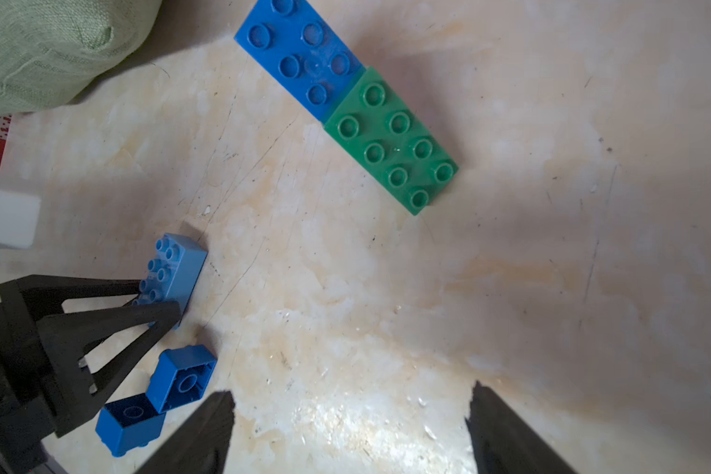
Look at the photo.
**Question:** Quick one: is the green brick located at 396,143 under 0.057 m wide? Format: JSON
**Answer:** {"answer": true}

**Question:** Of the two, the dark blue brick located at 302,50 and the light blue lego brick located at 175,270, which is closest to the camera? Format: JSON
**Answer:** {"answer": "dark blue brick"}

**Question:** camera to the green brick located at 396,143 distance pls
(in m) Format: JSON
**Answer:** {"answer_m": 0.149}

**Question:** What distance separates the green pillow located at 14,32 from the camera, in m? Format: JSON
**Answer:** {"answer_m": 0.229}

